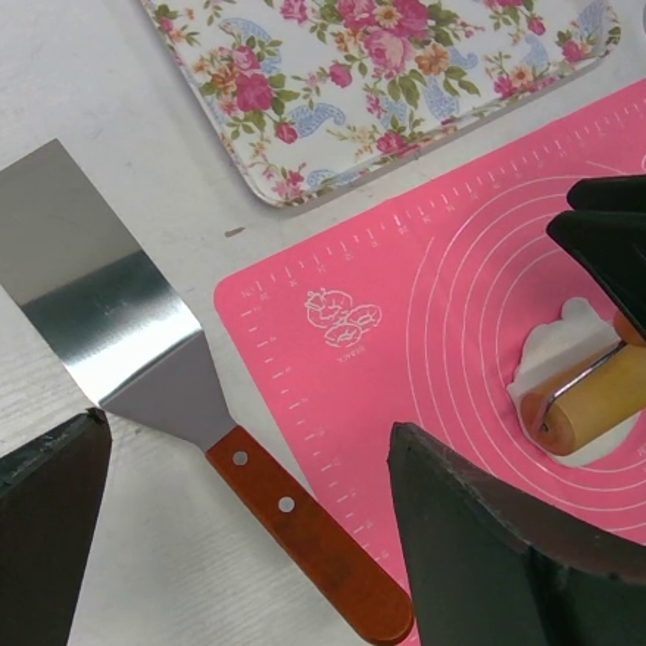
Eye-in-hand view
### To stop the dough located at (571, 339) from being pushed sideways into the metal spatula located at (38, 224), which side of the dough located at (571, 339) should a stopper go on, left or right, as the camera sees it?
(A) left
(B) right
A

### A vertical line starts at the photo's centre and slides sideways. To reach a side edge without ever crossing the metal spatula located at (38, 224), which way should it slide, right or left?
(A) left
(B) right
B

